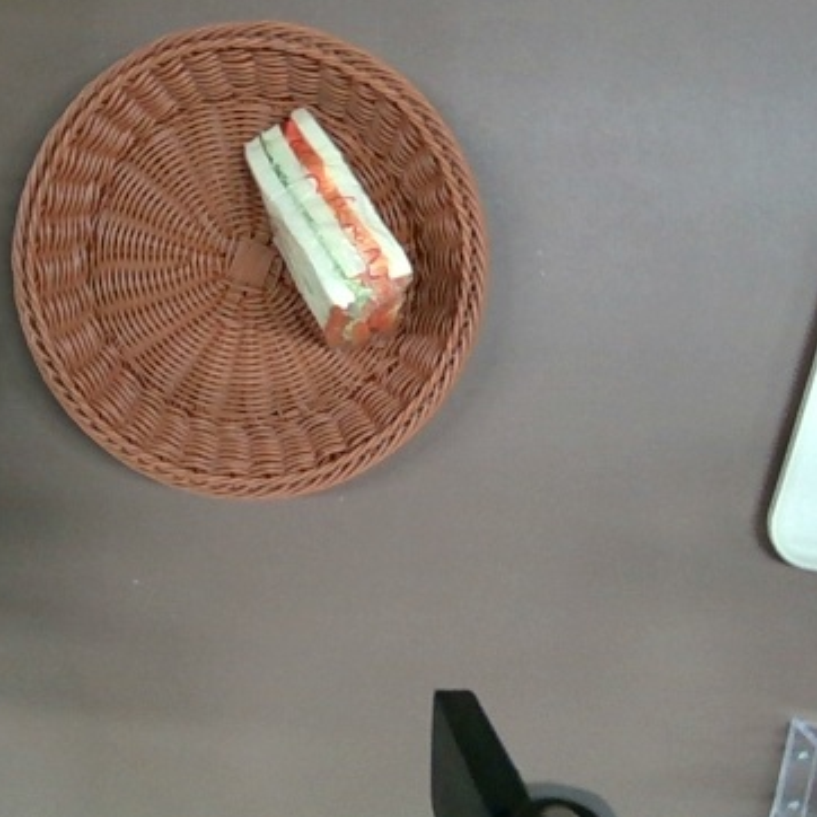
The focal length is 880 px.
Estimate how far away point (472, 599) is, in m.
0.63
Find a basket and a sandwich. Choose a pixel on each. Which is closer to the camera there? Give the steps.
Basket: at (118, 337), depth ≈ 58.4 cm
Sandwich: at (328, 229), depth ≈ 49.2 cm
Comparison: 49.2 < 58.4
Answer: sandwich
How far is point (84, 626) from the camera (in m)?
0.63
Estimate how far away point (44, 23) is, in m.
0.57
